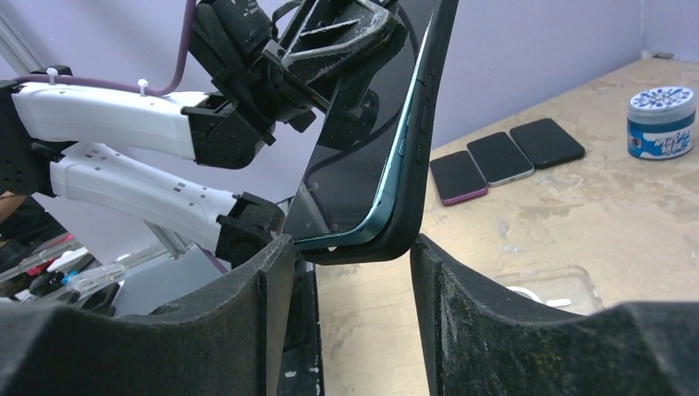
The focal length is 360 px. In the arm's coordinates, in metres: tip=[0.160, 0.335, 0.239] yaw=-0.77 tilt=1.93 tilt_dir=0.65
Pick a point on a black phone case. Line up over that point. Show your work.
Black phone case: at (391, 242)
Where the gripper would land: (352, 240)
Gap right in the image ≈ 0.019 m
Gap up in the image ≈ -0.029 m
Image right, in the arm's axes = (cos(yaw), sin(yaw)) = (cos(-0.77), sin(-0.77)) = (0.718, -0.696)
Image up, in the arm's axes = (-sin(yaw), cos(yaw)) = (0.696, 0.718)
Move = gap right * image right + gap up * image up = 0.019 * (0.718, -0.696) + (-0.029) * (0.696, 0.718) = (-0.007, -0.034) m
Goal = tip + move = (0.160, 0.335) + (-0.007, -0.034) = (0.153, 0.301) m
Length of the move = sqrt((-0.007)^2 + (-0.034)^2) = 0.035 m
Lined up before moving (within 0.02 m)? 0.035 >= 0.02, so no
